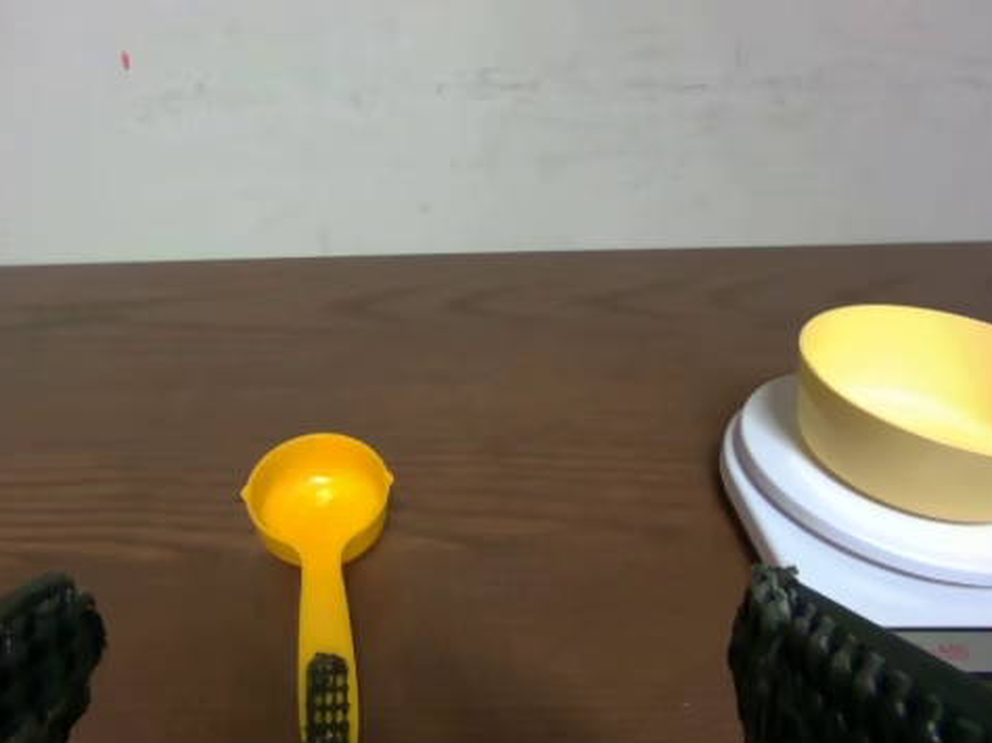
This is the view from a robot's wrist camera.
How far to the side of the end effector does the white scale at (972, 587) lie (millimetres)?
218 mm to the right
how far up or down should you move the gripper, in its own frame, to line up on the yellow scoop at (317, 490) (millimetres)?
122 mm down
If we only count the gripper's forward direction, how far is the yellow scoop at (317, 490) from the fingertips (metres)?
roughly 0.201 m
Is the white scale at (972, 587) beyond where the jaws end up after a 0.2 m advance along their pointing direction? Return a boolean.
false
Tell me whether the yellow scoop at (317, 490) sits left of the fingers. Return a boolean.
true
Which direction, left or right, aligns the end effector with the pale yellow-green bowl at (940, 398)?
right
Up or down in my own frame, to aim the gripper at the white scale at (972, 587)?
down
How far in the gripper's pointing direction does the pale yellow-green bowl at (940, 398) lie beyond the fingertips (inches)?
roughly 8.6 in
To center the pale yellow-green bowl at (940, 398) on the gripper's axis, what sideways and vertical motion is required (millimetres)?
250 mm to the right and 81 mm down
